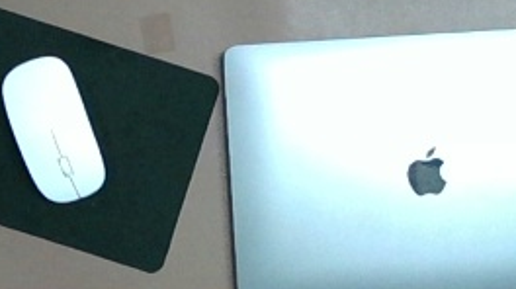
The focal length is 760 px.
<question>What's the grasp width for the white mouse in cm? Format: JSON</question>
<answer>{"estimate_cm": 5.5}</answer>
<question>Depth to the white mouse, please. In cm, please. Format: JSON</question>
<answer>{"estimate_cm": 57.5}</answer>
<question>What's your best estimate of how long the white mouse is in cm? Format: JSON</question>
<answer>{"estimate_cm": 11.3}</answer>
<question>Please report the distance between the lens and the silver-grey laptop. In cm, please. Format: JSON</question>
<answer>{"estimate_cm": 59.2}</answer>
